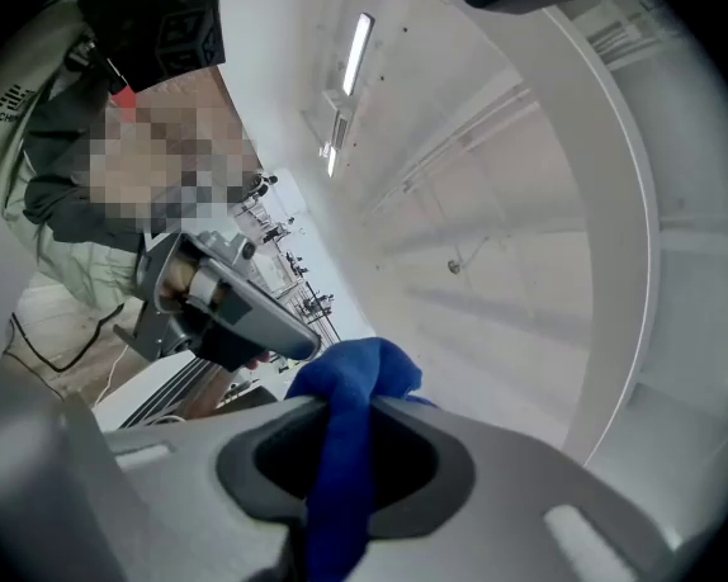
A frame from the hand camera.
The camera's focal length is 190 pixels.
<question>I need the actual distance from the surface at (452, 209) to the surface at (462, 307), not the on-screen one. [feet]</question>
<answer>6.5 feet.</answer>
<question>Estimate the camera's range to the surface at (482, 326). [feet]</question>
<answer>11.0 feet.</answer>
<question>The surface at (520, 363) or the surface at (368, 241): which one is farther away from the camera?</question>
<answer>The surface at (368, 241).</answer>
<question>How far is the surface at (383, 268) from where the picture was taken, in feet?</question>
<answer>20.2 feet.</answer>
